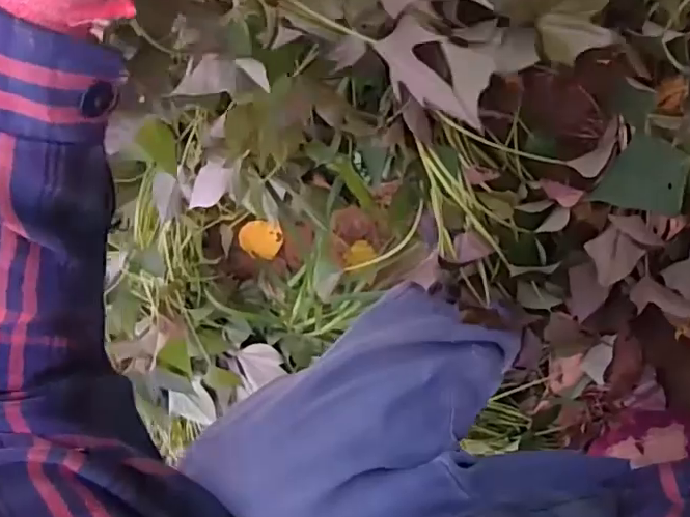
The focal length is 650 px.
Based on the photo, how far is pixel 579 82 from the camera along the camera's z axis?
46.5 cm

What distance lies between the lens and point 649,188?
1.447 ft

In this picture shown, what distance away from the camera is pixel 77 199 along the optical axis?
0.243 m

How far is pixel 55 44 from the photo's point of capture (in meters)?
0.201

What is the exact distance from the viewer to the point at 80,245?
0.260 m

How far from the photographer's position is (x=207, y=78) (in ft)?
1.537

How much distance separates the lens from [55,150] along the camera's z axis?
22.5cm

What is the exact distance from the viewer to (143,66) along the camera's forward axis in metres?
0.390

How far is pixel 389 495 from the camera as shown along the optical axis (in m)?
0.298
